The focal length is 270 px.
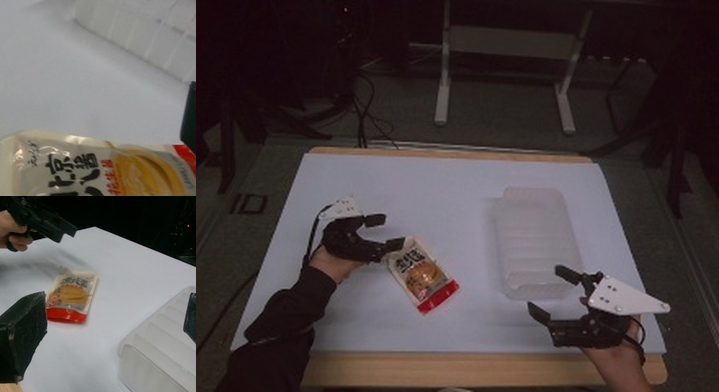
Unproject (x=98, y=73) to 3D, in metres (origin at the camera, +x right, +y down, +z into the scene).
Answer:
(-0.001, -0.026, 0.285)

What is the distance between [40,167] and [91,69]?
137 mm

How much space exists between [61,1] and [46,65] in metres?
0.144

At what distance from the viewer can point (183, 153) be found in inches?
9.12

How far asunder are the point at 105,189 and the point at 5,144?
75 mm

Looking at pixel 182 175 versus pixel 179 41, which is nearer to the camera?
pixel 182 175

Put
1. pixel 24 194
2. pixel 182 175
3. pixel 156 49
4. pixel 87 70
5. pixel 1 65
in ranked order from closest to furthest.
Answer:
pixel 24 194 → pixel 182 175 → pixel 1 65 → pixel 87 70 → pixel 156 49

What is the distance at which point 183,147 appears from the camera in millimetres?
238

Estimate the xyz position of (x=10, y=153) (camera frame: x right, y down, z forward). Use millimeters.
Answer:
(-61, 38, 182)

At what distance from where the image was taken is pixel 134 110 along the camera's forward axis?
264mm

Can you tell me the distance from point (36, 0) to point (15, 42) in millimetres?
104

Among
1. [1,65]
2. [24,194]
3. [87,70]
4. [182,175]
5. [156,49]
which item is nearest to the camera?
[24,194]

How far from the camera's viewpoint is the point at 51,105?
0.234m

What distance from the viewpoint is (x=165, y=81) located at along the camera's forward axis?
0.312m

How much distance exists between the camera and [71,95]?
0.251m

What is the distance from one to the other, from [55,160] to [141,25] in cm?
18.2

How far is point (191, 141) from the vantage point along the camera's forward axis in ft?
0.335

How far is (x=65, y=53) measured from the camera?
11.48 inches

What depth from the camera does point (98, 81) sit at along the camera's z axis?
276mm

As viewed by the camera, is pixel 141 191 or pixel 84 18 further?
pixel 84 18

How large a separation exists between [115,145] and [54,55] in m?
0.121

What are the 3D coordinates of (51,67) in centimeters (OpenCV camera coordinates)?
(-4.7, -3.0, 26.7)

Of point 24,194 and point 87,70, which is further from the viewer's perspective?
point 87,70
